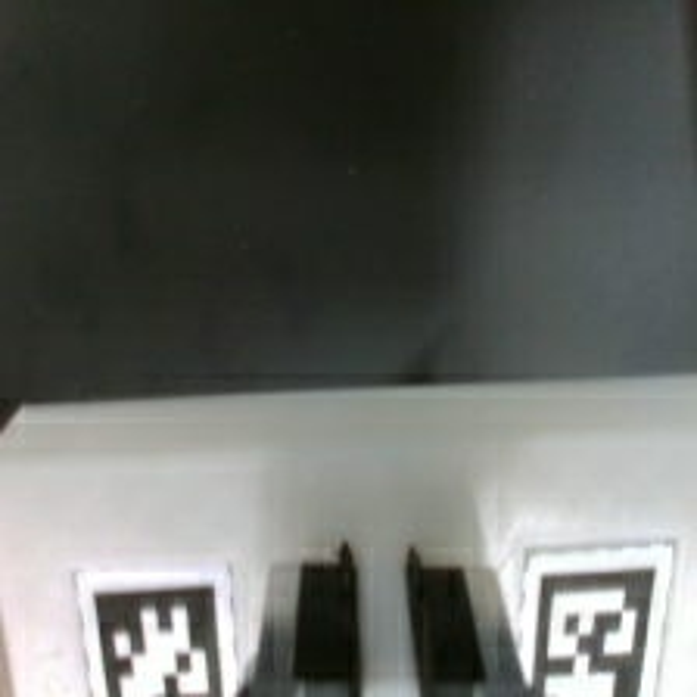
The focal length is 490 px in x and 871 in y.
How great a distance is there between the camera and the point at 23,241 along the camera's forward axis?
15.9cm

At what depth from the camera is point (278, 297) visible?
16.0 centimetres

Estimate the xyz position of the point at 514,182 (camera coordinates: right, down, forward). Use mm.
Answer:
(49, -27, 149)

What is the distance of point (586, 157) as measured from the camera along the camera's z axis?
5.79 inches

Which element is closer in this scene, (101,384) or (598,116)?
(598,116)

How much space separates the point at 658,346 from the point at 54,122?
19.3cm

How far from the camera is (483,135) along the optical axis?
0.481ft

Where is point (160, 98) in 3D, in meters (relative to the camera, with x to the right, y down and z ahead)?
(-0.058, -0.041, 0.148)

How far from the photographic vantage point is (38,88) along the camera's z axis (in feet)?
0.489

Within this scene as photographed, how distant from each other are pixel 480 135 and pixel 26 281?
14.8cm

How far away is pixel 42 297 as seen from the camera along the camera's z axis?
0.163 meters

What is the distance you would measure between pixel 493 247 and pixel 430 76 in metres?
0.036

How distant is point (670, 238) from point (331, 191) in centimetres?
10.4

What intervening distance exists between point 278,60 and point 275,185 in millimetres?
21

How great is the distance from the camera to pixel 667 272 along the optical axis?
153mm

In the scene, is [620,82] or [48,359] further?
[48,359]

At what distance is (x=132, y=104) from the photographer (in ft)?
0.488

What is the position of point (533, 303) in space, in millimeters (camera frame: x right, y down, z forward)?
(58, -7, 157)

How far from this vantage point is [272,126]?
5.84 inches
